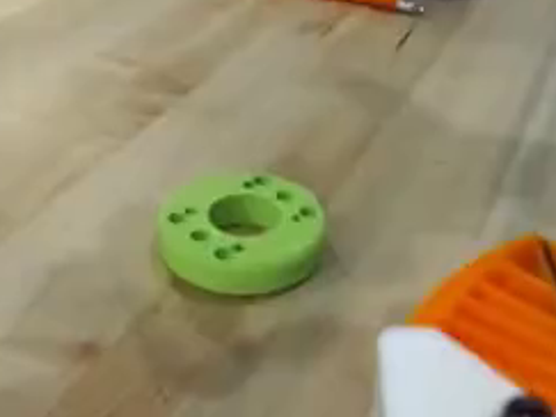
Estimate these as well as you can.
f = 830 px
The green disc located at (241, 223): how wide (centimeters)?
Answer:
Close to 8.5 centimeters.
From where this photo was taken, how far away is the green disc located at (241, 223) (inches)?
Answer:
Estimated at 18.0 inches.
